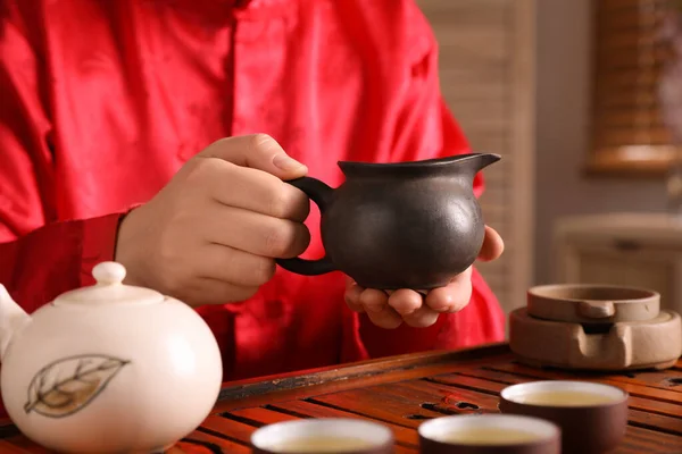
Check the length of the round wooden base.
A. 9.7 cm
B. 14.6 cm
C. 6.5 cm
A. 9.7 cm
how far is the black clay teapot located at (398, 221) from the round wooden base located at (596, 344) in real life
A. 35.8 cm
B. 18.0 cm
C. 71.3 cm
B. 18.0 cm
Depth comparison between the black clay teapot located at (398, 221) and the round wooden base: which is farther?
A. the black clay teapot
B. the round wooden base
B. the round wooden base
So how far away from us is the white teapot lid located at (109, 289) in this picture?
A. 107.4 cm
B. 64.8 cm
B. 64.8 cm
